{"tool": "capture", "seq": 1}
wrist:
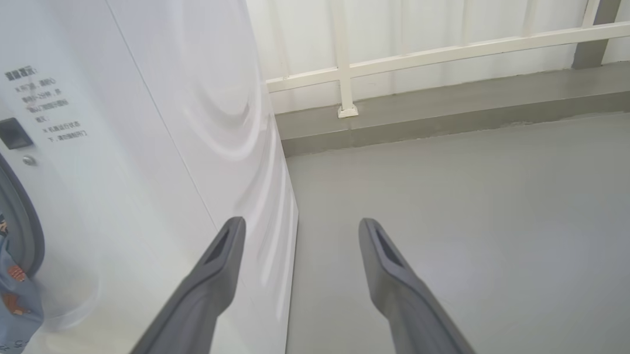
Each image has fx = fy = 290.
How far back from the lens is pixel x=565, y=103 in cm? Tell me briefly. About 91.8 cm.
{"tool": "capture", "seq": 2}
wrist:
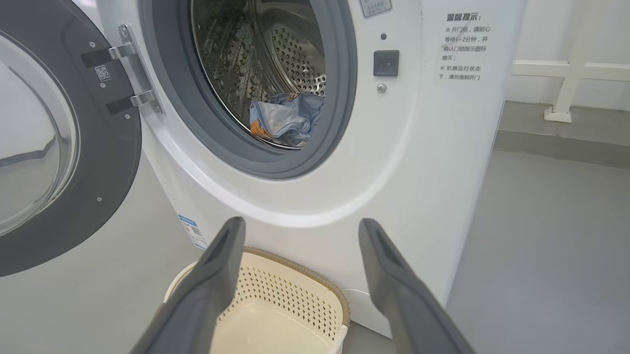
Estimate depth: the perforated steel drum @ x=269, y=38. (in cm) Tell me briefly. 62.6 cm.
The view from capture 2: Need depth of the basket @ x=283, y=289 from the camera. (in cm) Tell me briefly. The basket @ x=283, y=289 sits about 51.7 cm away.
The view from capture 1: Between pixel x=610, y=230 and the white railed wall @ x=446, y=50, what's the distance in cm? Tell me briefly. Straight line: 61.9 cm.
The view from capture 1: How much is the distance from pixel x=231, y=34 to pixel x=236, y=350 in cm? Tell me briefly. Around 40.2 cm.
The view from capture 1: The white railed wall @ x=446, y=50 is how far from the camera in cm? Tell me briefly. 90.2 cm from the camera.
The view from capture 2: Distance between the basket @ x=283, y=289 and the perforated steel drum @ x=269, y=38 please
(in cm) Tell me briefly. It comes to 52.6 cm.
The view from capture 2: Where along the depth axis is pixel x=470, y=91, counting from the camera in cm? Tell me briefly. 22.5 cm from the camera.
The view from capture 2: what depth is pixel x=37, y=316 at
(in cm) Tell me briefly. It's about 57.4 cm away.
